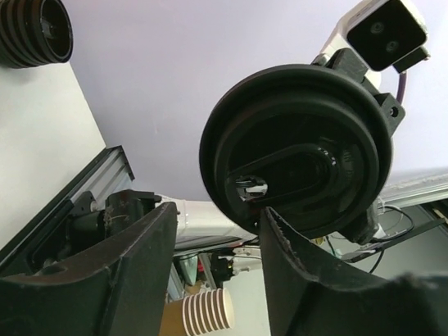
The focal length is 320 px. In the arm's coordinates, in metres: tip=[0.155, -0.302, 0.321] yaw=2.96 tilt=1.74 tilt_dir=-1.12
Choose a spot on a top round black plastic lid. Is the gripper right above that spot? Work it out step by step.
Top round black plastic lid: pixel (296, 139)
Spot straight below the gripper: (216, 211)
Offset right in the picture ≈ -0.023 m, ignoring height (the point only appears right of the landing spot because of the viewpoint)
Offset up in the picture ≈ -0.006 m, ignoring height (the point only appears above the landing spot because of the viewpoint)
Picture right, in the arm's axes = (cos(yaw), sin(yaw)) = (cos(2.96), sin(2.96)) = (-0.984, 0.181)
Picture up, in the arm's axes = (-sin(yaw), cos(yaw)) = (-0.181, -0.984)
Move = offset right × picture right + offset up × picture up = -0.023 × (-0.984, 0.181) + (-0.006) × (-0.181, -0.984) = (0.024, 0.002) m
Target = tip + move = (0.155, -0.302) + (0.024, 0.002) = (0.179, -0.300) m
Distance to move = √(0.024² + 0.002²) = 0.024 m
Lined up (within 0.02 m)? 0.024 ≥ 0.02, so no
